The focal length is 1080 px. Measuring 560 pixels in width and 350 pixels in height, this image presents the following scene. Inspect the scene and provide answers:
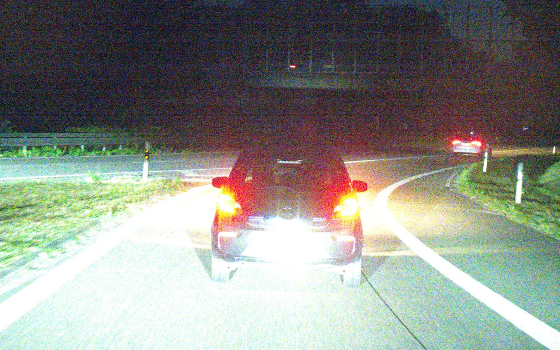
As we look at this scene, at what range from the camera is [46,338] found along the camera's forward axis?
8.30m

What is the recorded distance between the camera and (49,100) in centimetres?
7481

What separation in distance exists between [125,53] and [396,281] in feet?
216

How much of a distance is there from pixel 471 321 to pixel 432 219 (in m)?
12.7

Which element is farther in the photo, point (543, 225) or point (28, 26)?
point (28, 26)

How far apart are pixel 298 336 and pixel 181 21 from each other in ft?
236

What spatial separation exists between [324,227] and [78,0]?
65.7 meters

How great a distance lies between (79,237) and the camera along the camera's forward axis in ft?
49.9

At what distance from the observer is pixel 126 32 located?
74955 millimetres

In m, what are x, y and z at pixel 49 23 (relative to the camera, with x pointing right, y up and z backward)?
(-15.43, 10.06, -72.52)

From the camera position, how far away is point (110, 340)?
27.4 ft

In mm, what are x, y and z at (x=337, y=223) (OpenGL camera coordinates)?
(554, -461, -10442)

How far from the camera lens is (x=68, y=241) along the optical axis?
14673 mm

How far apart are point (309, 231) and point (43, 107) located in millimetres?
66665

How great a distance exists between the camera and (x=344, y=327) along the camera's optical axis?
929 centimetres

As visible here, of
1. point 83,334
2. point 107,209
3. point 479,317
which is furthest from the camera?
point 107,209

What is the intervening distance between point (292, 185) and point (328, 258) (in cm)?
85

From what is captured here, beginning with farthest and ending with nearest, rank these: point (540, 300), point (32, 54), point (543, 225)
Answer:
point (32, 54) → point (543, 225) → point (540, 300)

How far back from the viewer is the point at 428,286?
12.2 metres

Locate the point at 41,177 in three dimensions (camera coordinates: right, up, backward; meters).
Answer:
(-6.48, -0.08, -29.38)

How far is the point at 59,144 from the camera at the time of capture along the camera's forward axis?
147ft

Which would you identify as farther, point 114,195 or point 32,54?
point 32,54
